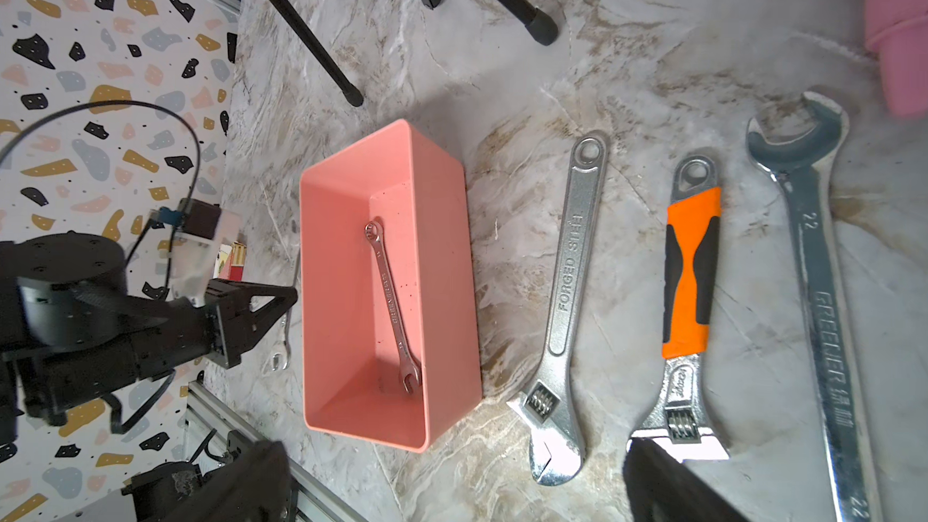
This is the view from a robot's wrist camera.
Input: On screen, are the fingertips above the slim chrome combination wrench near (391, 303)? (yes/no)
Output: No.
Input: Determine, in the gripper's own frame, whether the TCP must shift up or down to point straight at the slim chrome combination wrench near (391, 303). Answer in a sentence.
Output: In the tool frame, the vertical direction toward the slim chrome combination wrench near (391, 303) is down.
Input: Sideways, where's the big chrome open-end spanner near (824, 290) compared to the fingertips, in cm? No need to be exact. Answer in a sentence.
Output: Relative to the jaws, the side-to-side position of the big chrome open-end spanner near (824, 290) is 20 cm to the right.
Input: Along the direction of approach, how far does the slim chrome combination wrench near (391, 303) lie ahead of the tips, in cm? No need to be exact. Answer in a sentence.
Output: The remaining forward travel before the fingers are even with the slim chrome combination wrench near (391, 303) is 26 cm.
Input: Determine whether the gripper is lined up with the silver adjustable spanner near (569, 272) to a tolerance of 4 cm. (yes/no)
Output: no
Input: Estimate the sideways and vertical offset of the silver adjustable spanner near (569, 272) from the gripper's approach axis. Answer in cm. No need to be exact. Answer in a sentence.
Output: In the end effector's frame, pointing the fingers straight at the silver adjustable spanner near (569, 272) calls for a shift of 8 cm to the right and 5 cm down.
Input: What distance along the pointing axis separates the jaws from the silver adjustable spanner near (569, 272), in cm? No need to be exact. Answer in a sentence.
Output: The forward distance from the fingertips along the approach axis to the silver adjustable spanner near (569, 272) is 18 cm.
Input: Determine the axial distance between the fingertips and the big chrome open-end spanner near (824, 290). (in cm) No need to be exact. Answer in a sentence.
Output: Only counting the approach direction, the big chrome open-end spanner near (824, 290) is forward of the fingertip plane by 10 cm.
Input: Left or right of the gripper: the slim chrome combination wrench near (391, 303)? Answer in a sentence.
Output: To center on the slim chrome combination wrench near (391, 303), the arm must translate left.
